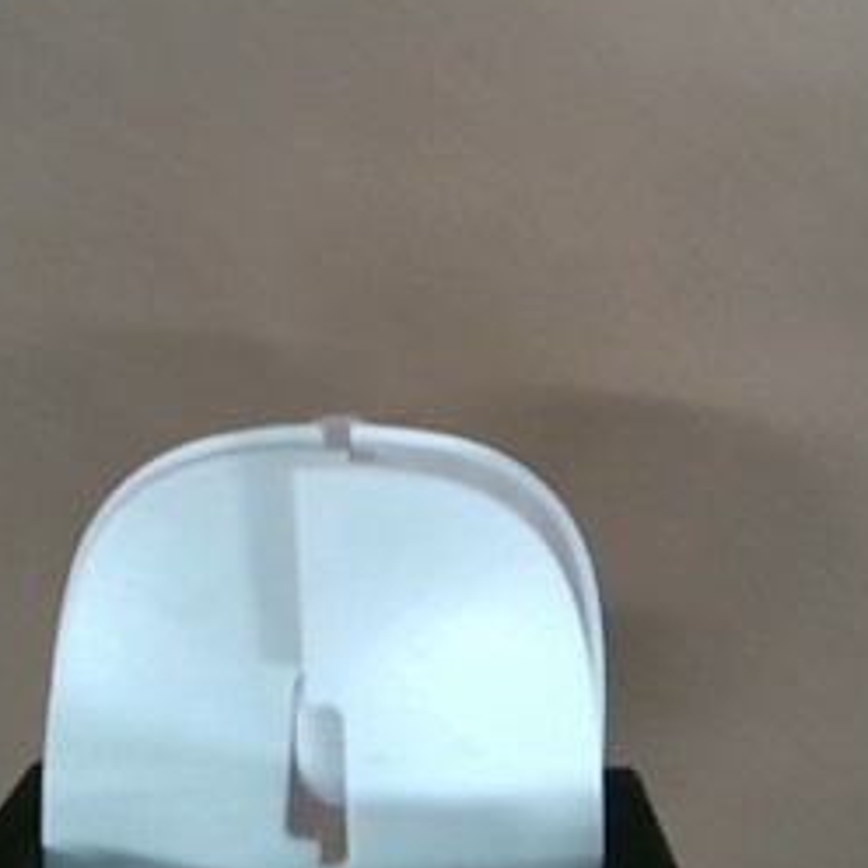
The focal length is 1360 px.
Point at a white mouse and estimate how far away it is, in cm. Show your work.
Pixel: (323, 754)
Opposite edges: (47, 805), (600, 805)
Size in pixels = 600 - 47 = 553 px
Actual size ≈ 5.2 cm
Distance from the camera = focal length * actual size / size in pixels = 1360 * 5.2 / 553 = 12.8 cm
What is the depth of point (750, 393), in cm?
16.8
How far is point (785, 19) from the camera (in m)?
0.16
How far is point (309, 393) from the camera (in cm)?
17.6
